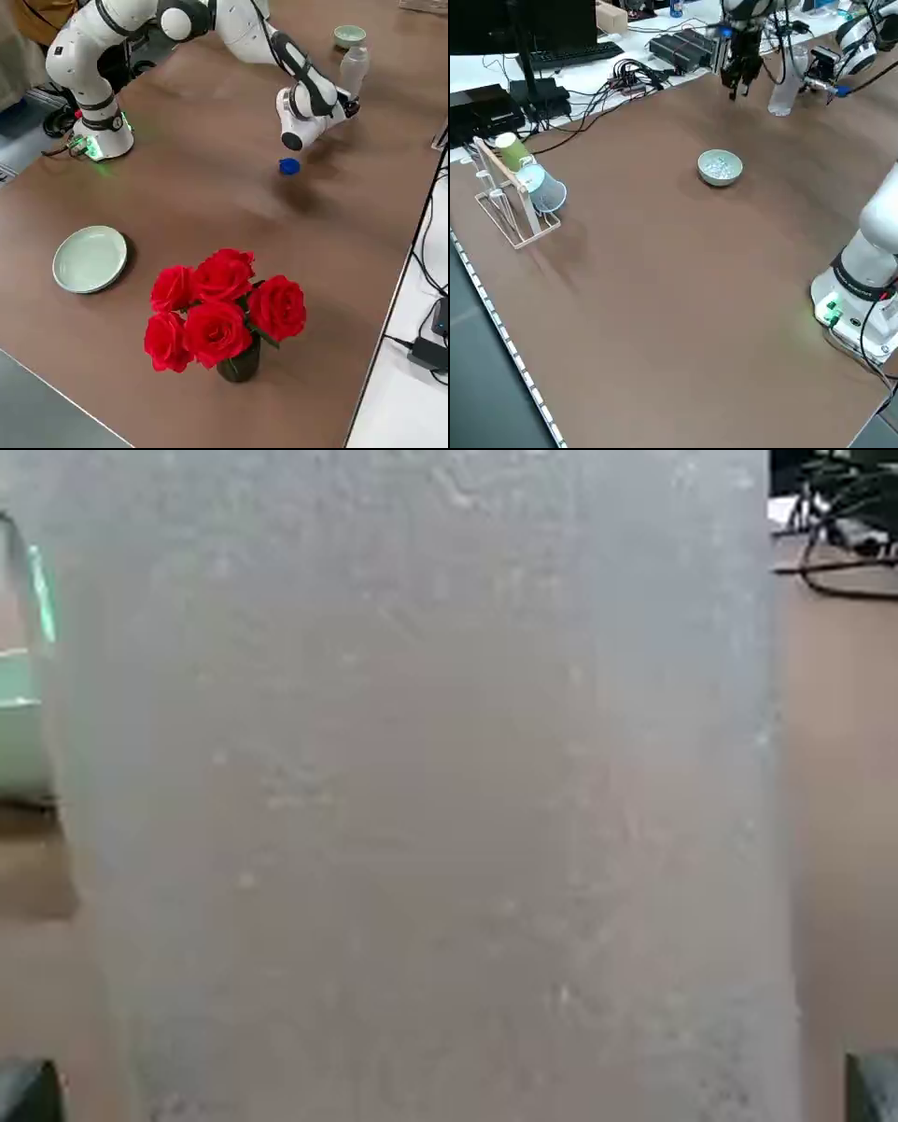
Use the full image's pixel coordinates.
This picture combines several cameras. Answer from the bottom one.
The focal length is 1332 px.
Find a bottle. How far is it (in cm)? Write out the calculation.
Pixel: (402, 639)
Edges: (32, 625), (767, 576)
Apparent size = √((767 - 32)² + (625 - 576)²) = 737 px
True size ≈ 7.3 cm
Distance = focal length · true size / apparent size = 1332 · 7.3 / 737 = 13.2 cm
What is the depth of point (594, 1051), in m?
0.13
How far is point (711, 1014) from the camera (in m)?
0.14
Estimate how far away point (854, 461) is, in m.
1.17
